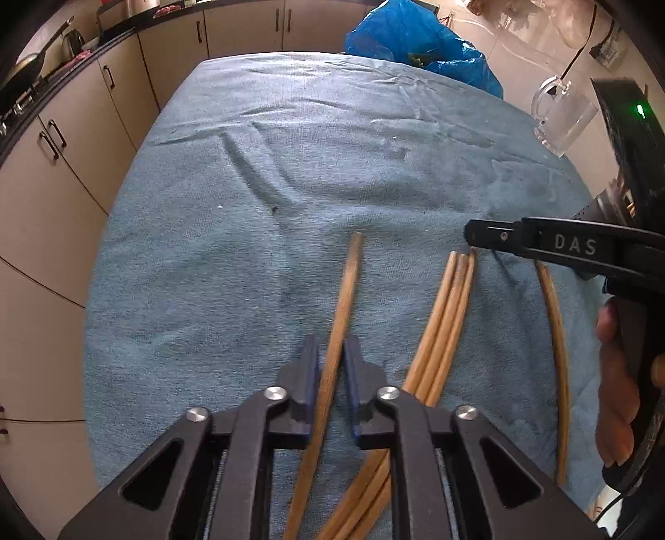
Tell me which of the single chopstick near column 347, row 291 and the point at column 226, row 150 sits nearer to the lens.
single chopstick near column 347, row 291
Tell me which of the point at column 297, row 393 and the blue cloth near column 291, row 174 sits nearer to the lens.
point at column 297, row 393
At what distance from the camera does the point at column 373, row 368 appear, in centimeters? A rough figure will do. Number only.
10
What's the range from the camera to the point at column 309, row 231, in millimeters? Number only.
152
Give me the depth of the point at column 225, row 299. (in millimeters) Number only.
130
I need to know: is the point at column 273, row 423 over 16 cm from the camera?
No.
